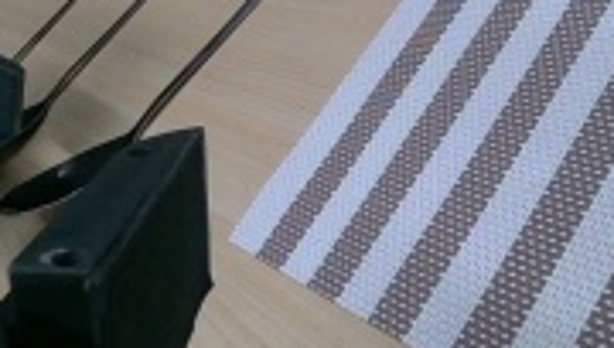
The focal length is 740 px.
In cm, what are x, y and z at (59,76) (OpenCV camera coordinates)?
(-11.7, -4.7, 36.2)

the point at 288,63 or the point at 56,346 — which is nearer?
the point at 56,346

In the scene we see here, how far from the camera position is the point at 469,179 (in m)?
0.172

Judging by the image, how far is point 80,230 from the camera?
76 millimetres

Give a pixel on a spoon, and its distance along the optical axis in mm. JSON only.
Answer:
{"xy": [226, 29], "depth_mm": 288}

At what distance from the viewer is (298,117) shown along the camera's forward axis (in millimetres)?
227

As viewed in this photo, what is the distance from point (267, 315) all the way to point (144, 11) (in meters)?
0.207

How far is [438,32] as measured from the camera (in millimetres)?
210

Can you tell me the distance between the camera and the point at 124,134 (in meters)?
0.288

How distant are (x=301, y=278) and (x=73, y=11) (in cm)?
27.8

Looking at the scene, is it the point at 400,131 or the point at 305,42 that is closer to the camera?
the point at 400,131

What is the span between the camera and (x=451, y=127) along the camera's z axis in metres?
0.185

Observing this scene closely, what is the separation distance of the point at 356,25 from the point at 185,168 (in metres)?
0.154

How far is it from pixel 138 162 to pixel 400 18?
148 millimetres

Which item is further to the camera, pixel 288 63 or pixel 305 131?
pixel 288 63

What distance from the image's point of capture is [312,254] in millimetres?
189

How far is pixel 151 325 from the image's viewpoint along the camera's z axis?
0.082 metres

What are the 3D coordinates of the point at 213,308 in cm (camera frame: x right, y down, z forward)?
(-2.4, 3.5, 20.0)
